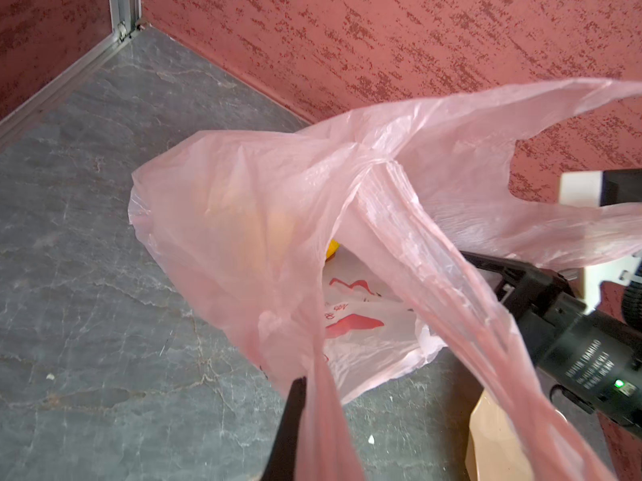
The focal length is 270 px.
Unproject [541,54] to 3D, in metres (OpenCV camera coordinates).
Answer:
(0.332, -0.263, 0.427)

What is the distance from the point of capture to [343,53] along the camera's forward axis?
0.465m

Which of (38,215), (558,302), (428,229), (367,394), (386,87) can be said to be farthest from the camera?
(386,87)

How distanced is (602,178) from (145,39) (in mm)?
598

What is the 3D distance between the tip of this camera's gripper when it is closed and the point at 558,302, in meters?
0.178

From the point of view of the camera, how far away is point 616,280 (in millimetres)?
190

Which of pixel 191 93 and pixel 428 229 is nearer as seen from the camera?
pixel 428 229

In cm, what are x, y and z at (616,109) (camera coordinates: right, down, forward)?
(48.5, -20.2, 47.3)

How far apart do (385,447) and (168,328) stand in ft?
0.997

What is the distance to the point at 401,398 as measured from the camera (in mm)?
397

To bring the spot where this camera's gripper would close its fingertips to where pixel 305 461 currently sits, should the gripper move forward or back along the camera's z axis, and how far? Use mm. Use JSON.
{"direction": "back", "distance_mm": 31}

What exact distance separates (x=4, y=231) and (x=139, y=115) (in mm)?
207

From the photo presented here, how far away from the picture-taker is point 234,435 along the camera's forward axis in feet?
0.918

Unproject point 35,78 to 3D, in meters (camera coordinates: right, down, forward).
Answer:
(-0.392, -0.208, 0.348)

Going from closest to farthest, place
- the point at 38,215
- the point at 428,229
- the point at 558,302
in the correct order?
the point at 428,229
the point at 558,302
the point at 38,215

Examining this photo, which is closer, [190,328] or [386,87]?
[190,328]

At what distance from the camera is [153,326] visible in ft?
0.922

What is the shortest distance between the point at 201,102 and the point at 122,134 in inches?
5.37

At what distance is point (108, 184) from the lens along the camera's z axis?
0.314 metres

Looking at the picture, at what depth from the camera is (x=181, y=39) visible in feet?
1.543

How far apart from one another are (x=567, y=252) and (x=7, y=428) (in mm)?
445

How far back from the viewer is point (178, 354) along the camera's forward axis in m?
0.282

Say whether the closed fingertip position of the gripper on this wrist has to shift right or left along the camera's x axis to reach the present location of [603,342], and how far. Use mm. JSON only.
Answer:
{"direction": "right", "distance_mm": 185}

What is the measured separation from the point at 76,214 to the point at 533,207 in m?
0.434

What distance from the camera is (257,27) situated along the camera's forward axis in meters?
0.453

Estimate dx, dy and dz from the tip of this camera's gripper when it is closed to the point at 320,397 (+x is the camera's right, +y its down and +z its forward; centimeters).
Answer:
(0.6, -0.6, -1.3)
